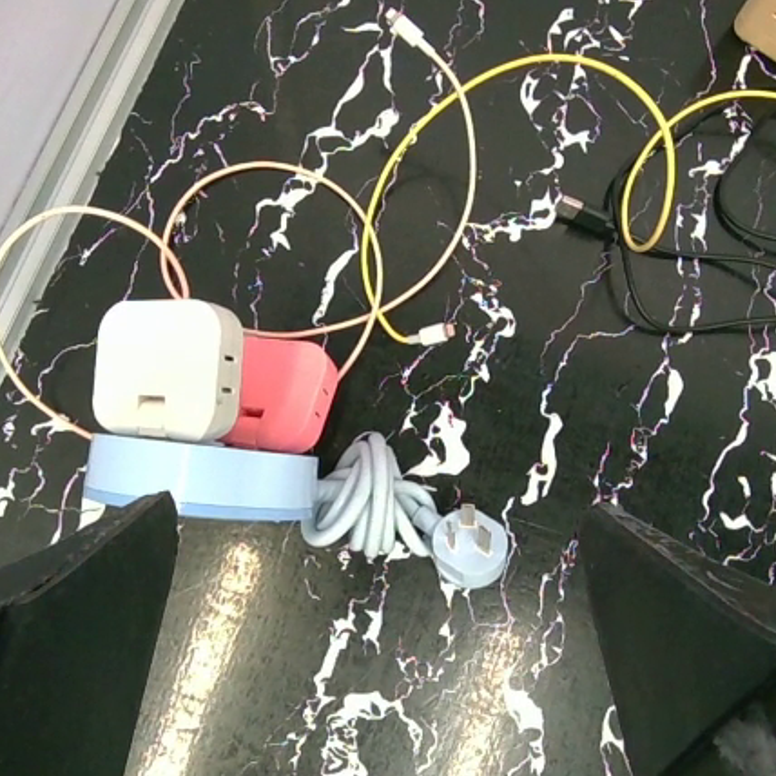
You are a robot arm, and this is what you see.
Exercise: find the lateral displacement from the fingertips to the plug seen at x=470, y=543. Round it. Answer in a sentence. The left-right offset of the plug seen at x=470, y=543 with respect to the end effector is 4 cm to the right.
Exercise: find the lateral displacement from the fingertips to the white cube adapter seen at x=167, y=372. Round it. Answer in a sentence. The left-right offset of the white cube adapter seen at x=167, y=372 with respect to the end effector is 9 cm to the left.
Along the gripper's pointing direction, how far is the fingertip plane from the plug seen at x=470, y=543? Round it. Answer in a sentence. Depth-wise, along the approach, the plug seen at x=470, y=543 lies in front of the fingers by 9 cm.
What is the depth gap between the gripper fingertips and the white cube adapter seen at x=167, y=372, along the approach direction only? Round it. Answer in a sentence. The axial distance from the jaws to the white cube adapter seen at x=167, y=372 is 12 cm.
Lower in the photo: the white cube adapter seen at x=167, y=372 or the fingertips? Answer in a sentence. In the photo, the fingertips appear lower than the white cube adapter seen at x=167, y=372.
